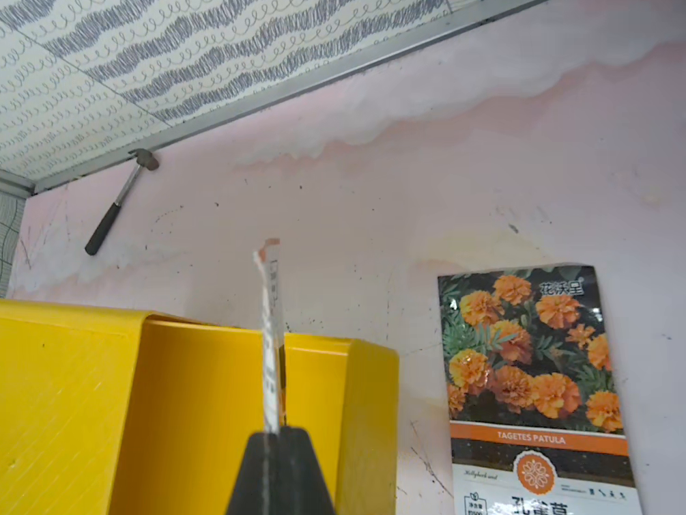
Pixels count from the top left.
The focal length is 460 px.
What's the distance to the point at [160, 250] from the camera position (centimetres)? around 57.9 cm
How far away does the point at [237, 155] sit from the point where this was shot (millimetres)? around 556 mm
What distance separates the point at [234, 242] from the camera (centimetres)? around 52.6 cm
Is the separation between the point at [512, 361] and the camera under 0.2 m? no
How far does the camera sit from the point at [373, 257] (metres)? around 0.447 m
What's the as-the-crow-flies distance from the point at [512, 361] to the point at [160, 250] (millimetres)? around 424 mm
